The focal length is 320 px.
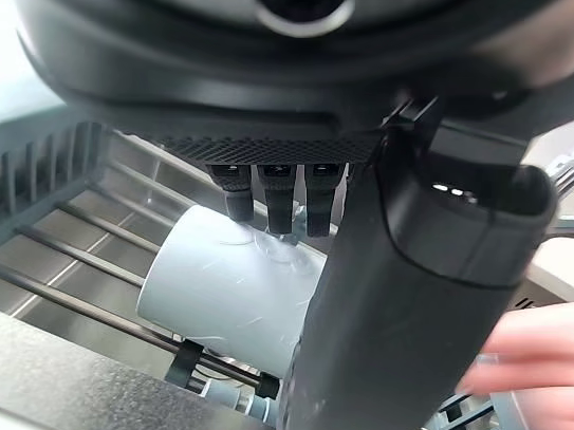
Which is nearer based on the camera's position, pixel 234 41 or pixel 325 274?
pixel 234 41

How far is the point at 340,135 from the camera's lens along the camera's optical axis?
0.061 m

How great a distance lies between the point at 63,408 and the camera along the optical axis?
9.6 cm

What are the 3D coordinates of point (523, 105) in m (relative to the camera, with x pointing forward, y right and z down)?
(0.048, 0.036, -0.017)

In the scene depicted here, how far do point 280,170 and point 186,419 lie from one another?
0.307 ft

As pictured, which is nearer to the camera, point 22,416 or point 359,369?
point 359,369

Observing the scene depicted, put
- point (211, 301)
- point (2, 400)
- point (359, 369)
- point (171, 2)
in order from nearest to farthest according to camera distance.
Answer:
point (171, 2)
point (359, 369)
point (2, 400)
point (211, 301)

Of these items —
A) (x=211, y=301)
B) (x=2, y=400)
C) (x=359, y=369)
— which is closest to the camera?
(x=359, y=369)

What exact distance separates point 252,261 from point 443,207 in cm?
11.3

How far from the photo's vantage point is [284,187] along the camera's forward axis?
0.132 m

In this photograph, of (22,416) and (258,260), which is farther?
(258,260)

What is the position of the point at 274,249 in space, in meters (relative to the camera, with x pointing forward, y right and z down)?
(0.155, -0.006, 0.017)

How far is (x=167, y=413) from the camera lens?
110mm

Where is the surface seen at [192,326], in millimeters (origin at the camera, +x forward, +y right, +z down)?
(150, -44, 52)

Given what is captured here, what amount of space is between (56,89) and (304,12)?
0.042 meters

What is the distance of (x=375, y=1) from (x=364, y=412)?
7.6cm

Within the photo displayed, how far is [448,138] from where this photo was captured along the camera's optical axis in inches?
1.99

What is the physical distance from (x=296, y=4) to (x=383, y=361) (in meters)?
0.062

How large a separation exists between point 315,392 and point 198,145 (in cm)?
6.2

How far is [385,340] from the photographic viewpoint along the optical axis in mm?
59

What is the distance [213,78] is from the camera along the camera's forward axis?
1.92 inches

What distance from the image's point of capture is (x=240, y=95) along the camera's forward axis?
0.166 feet

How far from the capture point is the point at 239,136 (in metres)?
0.062
